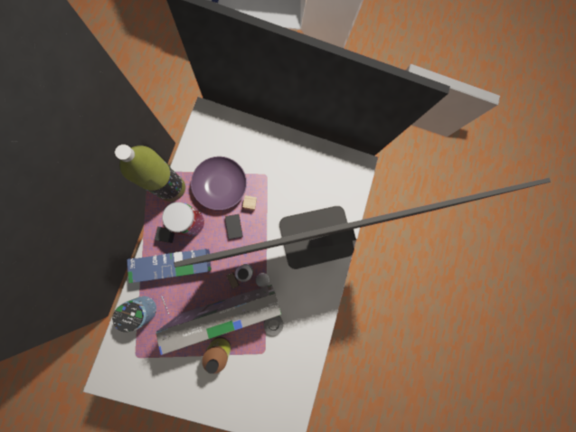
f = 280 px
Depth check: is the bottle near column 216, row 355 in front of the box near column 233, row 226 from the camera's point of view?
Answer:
Yes.
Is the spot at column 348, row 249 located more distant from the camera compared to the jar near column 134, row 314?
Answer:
Yes.
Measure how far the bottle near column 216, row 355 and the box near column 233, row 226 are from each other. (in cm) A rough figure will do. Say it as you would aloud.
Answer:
Thirty-five centimetres.
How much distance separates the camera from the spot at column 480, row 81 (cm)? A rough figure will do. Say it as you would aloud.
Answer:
One hundred seventy-nine centimetres.
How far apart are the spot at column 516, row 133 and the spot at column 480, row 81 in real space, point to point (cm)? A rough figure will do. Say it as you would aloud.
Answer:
Forty centimetres.
